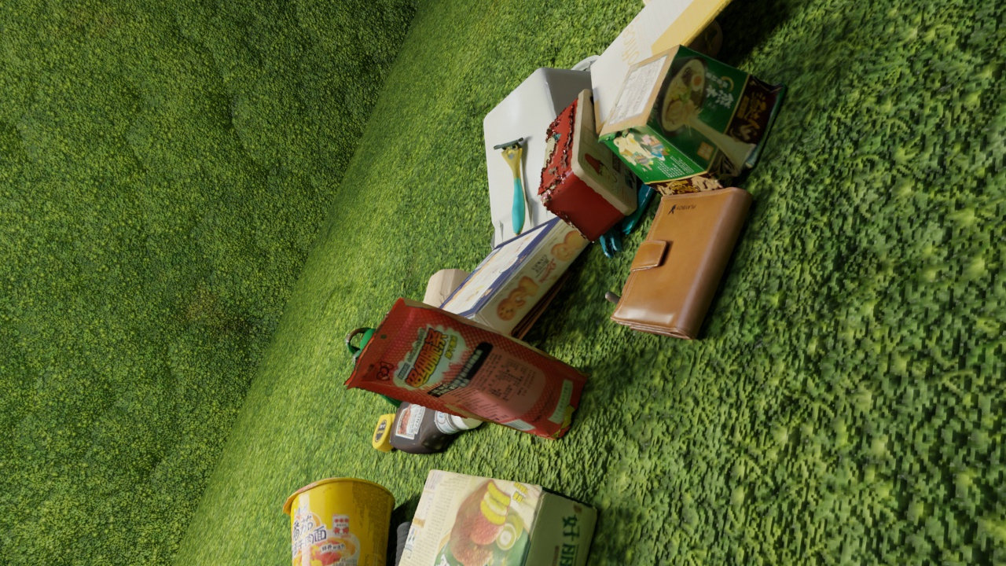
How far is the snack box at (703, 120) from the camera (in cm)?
64.8
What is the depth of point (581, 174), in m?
0.747
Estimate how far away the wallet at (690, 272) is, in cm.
63.0
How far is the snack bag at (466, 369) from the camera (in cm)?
67.2
